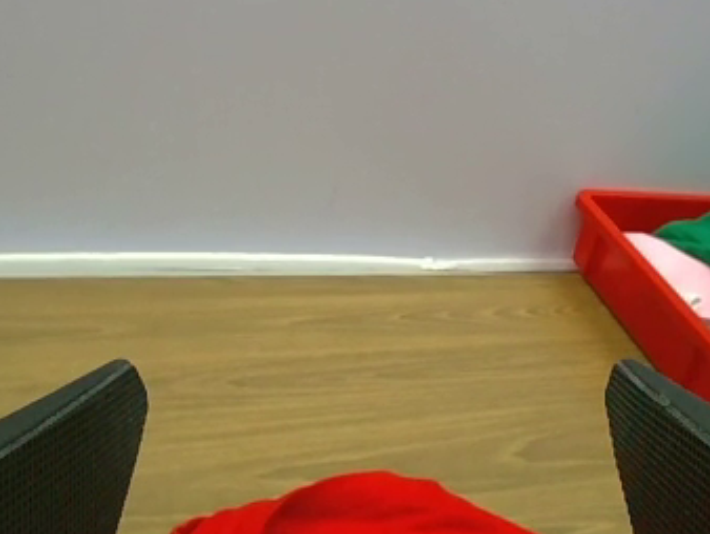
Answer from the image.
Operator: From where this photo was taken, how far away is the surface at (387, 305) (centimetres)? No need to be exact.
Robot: 73 cm
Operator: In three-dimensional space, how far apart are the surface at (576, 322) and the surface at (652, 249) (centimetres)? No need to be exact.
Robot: 10 cm
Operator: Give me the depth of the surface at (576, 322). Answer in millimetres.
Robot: 760 mm
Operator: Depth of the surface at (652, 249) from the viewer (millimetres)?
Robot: 757 mm
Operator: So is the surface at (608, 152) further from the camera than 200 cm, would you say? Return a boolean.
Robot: false
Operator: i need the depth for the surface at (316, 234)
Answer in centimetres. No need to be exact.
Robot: 78 cm
